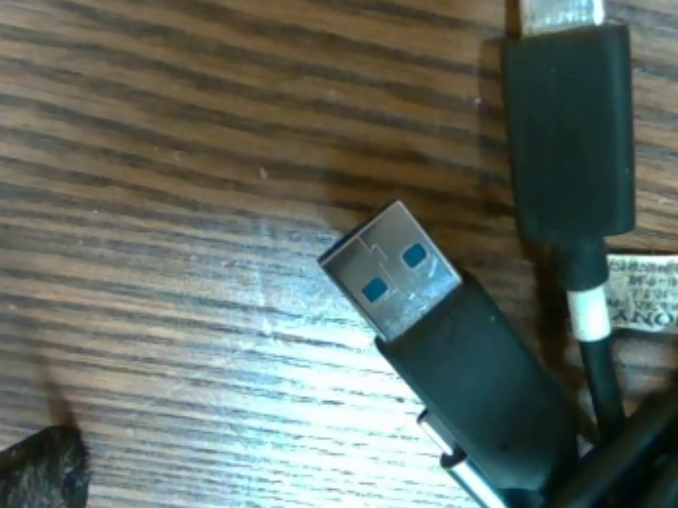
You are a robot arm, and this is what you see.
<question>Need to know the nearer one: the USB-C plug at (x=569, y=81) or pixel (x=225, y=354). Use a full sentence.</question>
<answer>Between the USB-C plug at (x=569, y=81) and pixel (x=225, y=354), the one that comes first in depth is the USB-C plug at (x=569, y=81).</answer>
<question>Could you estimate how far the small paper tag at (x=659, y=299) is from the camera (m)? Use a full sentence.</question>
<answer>The depth of the small paper tag at (x=659, y=299) is 0.078 meters.</answer>
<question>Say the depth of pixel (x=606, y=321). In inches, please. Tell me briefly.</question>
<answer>The z-distance from the camera to pixel (x=606, y=321) is 3.0 inches.</answer>
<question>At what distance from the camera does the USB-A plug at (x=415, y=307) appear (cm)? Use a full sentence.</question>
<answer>The USB-A plug at (x=415, y=307) has a depth from the camera of 7.5 centimeters.</answer>
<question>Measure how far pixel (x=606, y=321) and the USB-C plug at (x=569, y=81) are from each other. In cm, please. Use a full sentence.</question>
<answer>Going straight from pixel (x=606, y=321) to the USB-C plug at (x=569, y=81) covers 3.0 centimeters.</answer>
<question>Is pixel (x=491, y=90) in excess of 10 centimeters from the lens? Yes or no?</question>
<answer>No.</answer>
